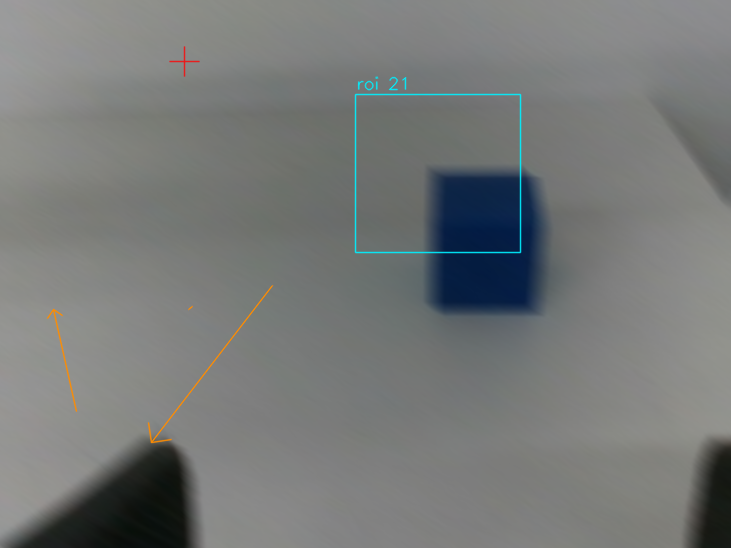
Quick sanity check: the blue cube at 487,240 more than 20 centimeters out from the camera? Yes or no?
yes
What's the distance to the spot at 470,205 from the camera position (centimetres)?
37.6 centimeters
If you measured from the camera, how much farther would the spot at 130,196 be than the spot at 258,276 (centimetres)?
8.0 centimeters
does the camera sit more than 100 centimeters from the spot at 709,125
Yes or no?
no
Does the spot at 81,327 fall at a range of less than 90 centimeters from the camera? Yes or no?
yes
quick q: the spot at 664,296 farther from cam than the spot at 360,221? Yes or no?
no
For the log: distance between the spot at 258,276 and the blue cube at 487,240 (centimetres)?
12.4 centimeters
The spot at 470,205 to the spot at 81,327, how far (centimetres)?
19.1 centimeters
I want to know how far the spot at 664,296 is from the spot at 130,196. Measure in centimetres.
31.1 centimeters
